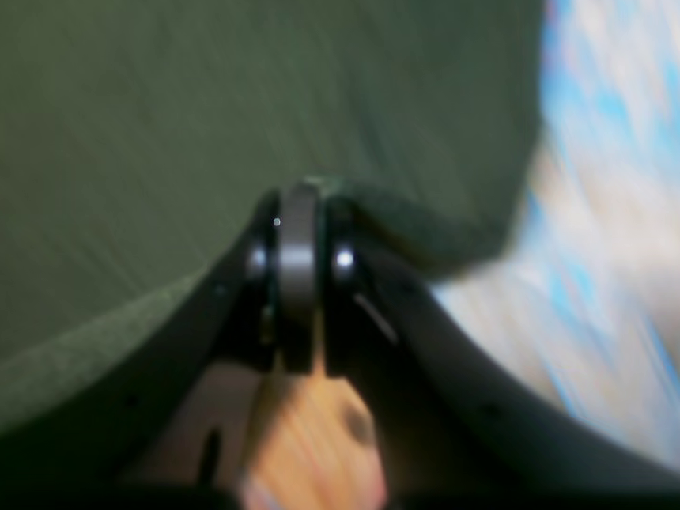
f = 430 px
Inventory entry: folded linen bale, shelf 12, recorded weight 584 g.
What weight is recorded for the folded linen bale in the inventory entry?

The recorded weight is 584 g.

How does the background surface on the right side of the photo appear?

It is a blurred, pale surface with blue and white patches.

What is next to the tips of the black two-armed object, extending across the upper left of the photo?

A dark green cloth

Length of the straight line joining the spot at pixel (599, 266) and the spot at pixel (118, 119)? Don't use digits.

Twenty-three centimetres.

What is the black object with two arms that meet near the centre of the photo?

It is a gripper.

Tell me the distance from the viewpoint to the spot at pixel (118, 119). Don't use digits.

Twenty-two centimetres.

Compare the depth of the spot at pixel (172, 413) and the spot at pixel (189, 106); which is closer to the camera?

The spot at pixel (172, 413).

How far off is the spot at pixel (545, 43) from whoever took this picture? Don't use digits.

Sixteen centimetres.

